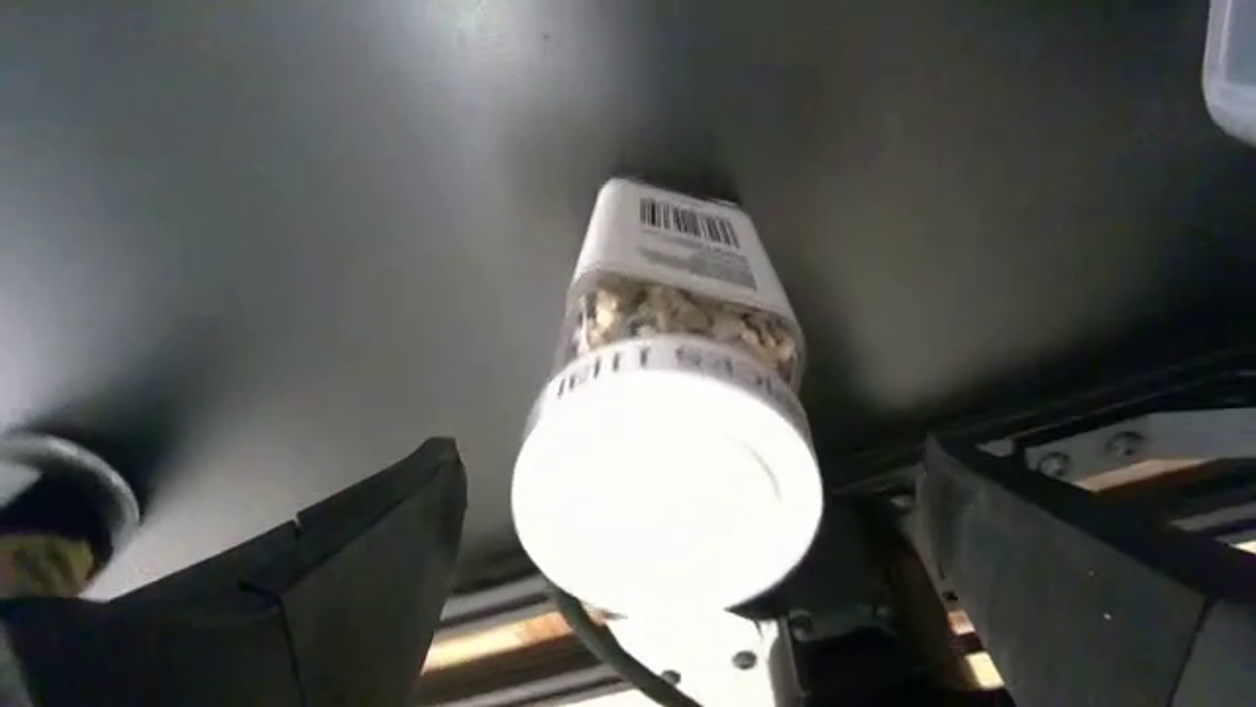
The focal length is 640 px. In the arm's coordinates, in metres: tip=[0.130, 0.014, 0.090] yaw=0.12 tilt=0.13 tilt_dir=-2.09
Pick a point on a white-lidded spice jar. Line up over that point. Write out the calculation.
White-lidded spice jar: pixel (668, 452)
Where the gripper would land: (692, 469)
Error right in the image ≈ -0.003 m
Error up in the image ≈ 0.017 m
Image right, in the arm's axes = (cos(yaw), sin(yaw)) = (cos(0.12), sin(0.12)) = (0.993, 0.120)
Image up, in the arm's axes = (-sin(yaw), cos(yaw)) = (-0.120, 0.993)
Move = error right × image right + error up × image up = -0.003 × (0.993, 0.120) + 0.017 × (-0.120, 0.993) = (-0.005, 0.017) m
New position = tip + move = (0.130, 0.014) + (-0.005, 0.017) = (0.125, 0.031) m
Length of the move = √((-0.005)² + 0.017²) = 0.018 m
Lined up before the move (within 0.02 m)? 0.018 < 0.02, so yes
